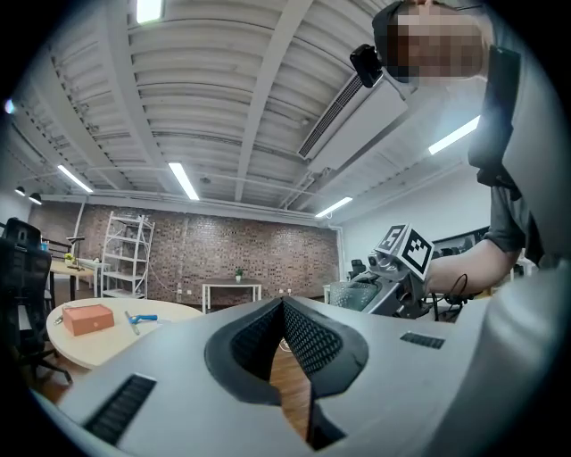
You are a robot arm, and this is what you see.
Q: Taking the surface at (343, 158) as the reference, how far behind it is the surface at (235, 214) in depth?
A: around 1.54 m
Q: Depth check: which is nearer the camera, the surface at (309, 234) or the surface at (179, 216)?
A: the surface at (179, 216)
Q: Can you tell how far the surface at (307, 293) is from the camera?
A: around 3.84 m
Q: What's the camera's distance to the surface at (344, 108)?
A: around 1.11 m
